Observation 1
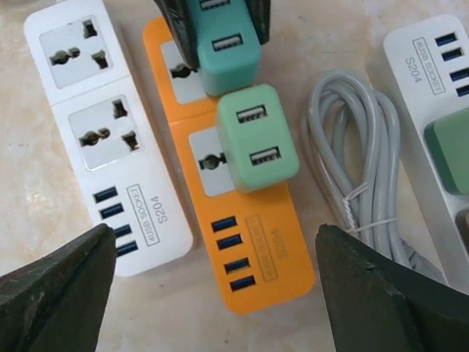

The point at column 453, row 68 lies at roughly 237 mm from the camera.
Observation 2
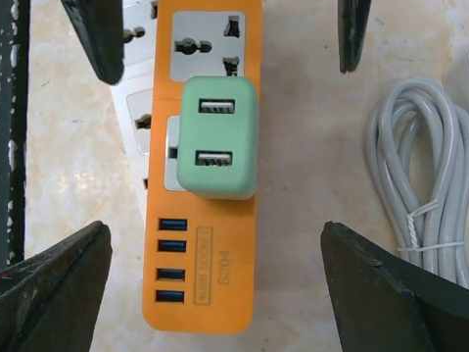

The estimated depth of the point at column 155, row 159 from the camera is 188 mm.
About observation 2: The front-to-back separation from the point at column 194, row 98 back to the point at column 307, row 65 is 113 mm.
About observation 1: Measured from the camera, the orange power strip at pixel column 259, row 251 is 205 mm away.
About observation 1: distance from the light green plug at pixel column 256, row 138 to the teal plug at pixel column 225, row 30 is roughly 46 mm
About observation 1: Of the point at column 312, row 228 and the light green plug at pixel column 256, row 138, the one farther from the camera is the point at column 312, row 228.
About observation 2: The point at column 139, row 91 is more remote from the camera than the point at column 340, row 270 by 97 mm.
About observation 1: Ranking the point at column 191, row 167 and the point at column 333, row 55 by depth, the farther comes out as the point at column 333, row 55.
